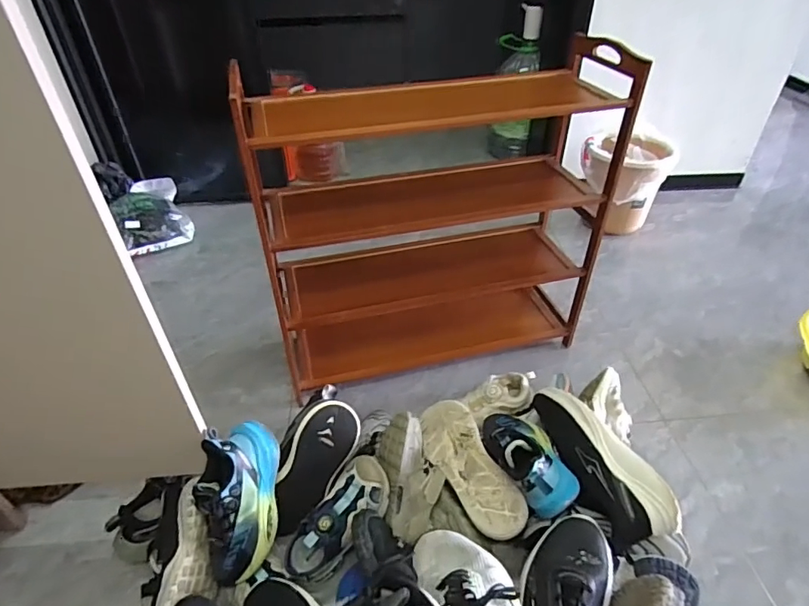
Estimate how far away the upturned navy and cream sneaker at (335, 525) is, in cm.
79.5
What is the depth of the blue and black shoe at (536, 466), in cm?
84.6
